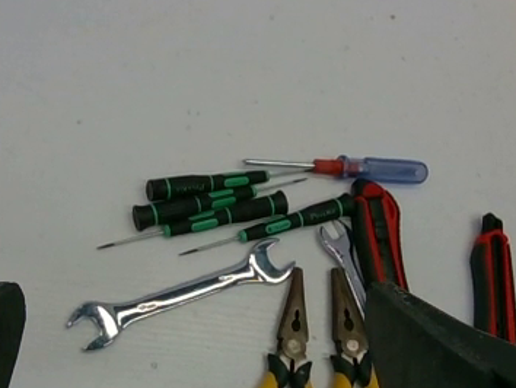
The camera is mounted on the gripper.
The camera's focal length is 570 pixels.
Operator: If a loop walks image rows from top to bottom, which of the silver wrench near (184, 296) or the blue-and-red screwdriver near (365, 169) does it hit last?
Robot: The silver wrench.
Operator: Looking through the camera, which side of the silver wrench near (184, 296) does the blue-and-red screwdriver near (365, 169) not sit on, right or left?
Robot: Left.
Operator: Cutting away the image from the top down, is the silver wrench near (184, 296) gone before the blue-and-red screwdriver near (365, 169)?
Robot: No.
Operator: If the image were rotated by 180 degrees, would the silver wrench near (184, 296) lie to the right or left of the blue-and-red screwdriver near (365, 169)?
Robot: Right.
